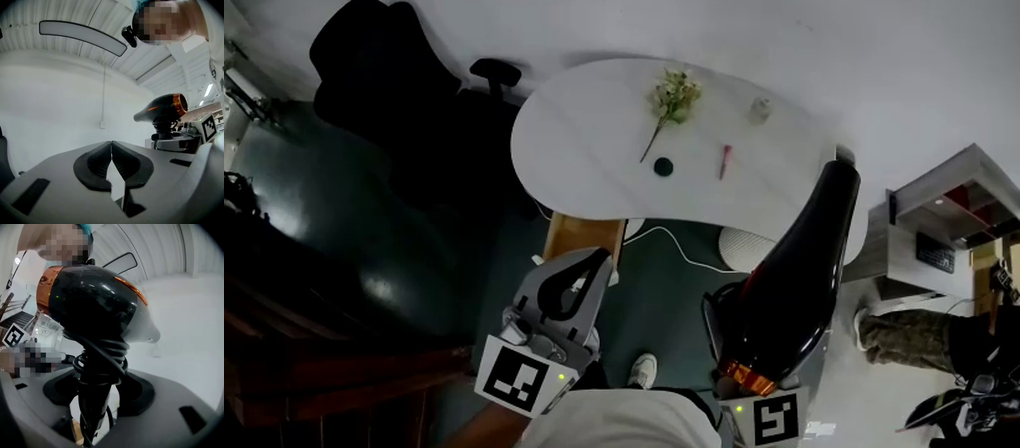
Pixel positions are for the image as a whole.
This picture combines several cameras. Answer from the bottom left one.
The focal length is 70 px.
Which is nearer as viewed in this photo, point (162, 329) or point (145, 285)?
point (162, 329)

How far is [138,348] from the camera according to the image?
2.637 ft

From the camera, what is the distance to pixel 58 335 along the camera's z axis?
2.670 metres

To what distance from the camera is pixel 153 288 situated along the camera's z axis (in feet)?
2.952

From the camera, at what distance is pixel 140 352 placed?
774 mm

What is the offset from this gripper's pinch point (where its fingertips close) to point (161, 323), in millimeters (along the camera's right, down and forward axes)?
(640, -195, 627)

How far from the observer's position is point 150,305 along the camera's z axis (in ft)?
2.850

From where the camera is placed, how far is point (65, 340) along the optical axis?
6.671 feet

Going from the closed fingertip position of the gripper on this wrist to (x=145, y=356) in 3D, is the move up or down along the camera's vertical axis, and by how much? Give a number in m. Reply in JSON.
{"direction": "down", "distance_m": 0.187}

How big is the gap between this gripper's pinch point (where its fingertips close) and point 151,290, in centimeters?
133.4

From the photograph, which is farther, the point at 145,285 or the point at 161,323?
the point at 145,285

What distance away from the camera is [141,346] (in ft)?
2.599

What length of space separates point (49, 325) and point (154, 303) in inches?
171.89

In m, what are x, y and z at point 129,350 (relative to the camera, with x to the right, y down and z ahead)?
(0.226, 0.189, 0.849)

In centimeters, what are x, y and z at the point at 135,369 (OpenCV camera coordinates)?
(29.1, 38.9, 73.5)

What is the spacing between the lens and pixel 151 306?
855mm

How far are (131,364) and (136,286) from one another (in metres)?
1.370

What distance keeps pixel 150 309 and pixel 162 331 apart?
337 mm

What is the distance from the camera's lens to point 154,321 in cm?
79.0

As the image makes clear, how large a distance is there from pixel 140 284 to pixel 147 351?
1217 millimetres

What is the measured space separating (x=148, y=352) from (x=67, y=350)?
206.6cm

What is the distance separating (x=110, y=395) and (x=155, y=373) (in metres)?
0.602

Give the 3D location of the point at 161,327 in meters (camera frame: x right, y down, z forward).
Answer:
(0.603, -0.094, 0.721)
